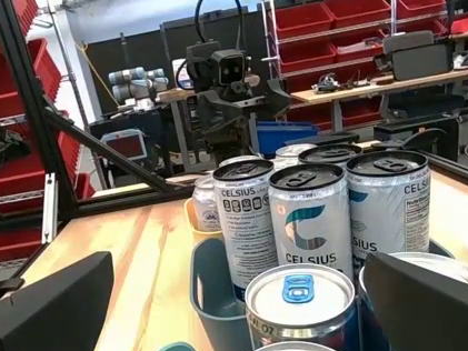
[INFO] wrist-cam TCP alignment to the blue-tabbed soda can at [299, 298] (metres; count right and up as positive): 0.035, -0.049
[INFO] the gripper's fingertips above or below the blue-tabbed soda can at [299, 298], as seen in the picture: above
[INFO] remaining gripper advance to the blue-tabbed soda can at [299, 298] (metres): 0.051
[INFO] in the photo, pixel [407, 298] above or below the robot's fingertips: below
